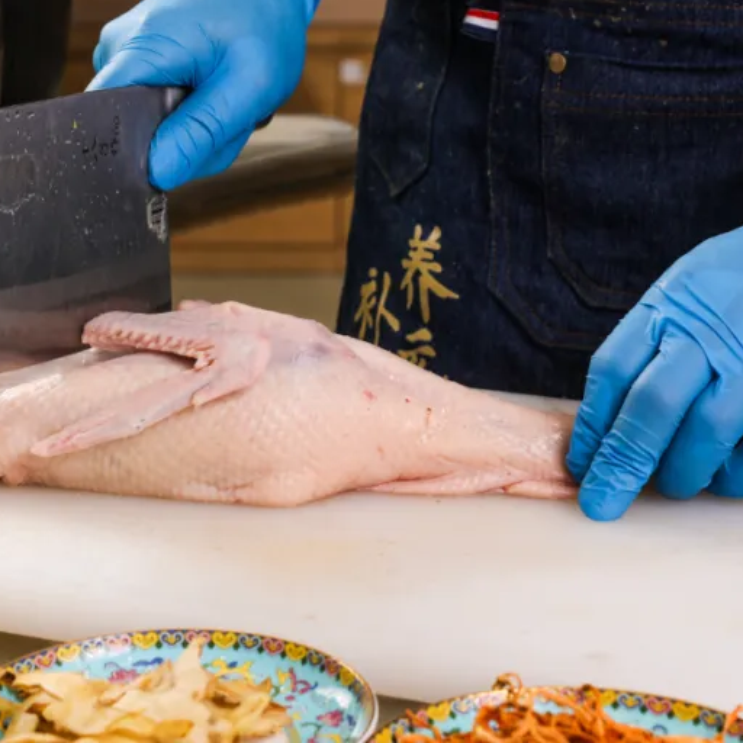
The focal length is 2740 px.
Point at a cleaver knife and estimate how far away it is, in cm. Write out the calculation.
Position in the image: (60, 222)
Edges: (0, 372), (103, 90)
Size in pixels = sqrt((103 - 0)**2 + (372 - 90)**2) = 300 px
Real size ~ 16.3 cm
Distance from the camera = focal length * real size / size in pixels = 2740 * 16.3 / 300 = 148.9 cm
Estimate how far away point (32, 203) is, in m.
1.461
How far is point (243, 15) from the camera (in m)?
1.615
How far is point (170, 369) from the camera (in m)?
1.492
